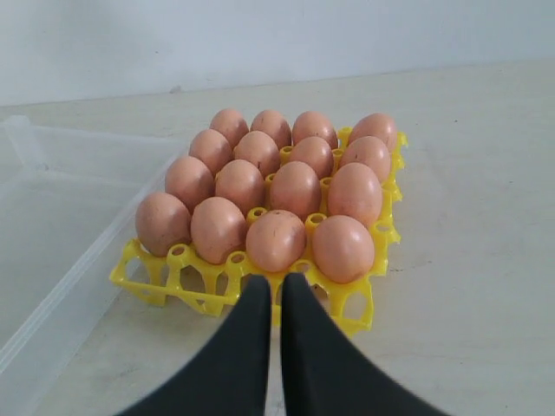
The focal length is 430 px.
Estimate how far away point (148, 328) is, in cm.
31.8
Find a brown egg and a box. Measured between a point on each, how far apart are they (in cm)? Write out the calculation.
Brown egg: at (162, 217), depth: about 31.8 cm
Box: at (74, 185), depth: about 48.3 cm
Gap across the image: about 14.4 cm
Depth gap = 48.3 - 31.8 = 16.5 cm
Straight-line distance = sqrt(gap across the image^2 + depth gap^2) = sqrt(14.4^2 + 16.5^2) = 21.9 cm
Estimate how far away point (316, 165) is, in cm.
35.6
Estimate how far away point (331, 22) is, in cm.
60.4
